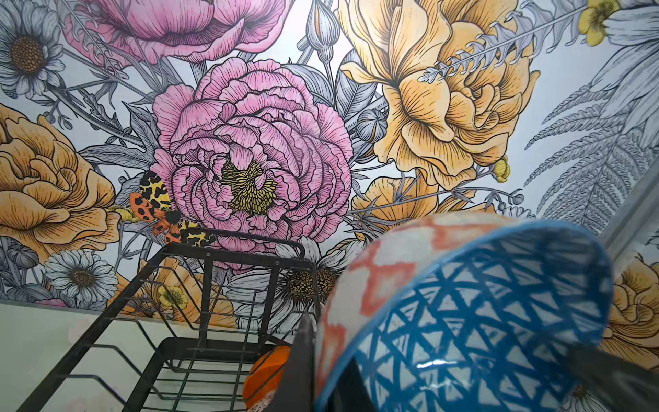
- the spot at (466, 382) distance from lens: 4 inches.
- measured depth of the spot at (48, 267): 17 inches.
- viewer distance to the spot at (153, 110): 14 inches.
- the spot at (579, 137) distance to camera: 16 inches.
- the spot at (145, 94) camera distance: 14 inches.
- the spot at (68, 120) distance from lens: 14 inches.
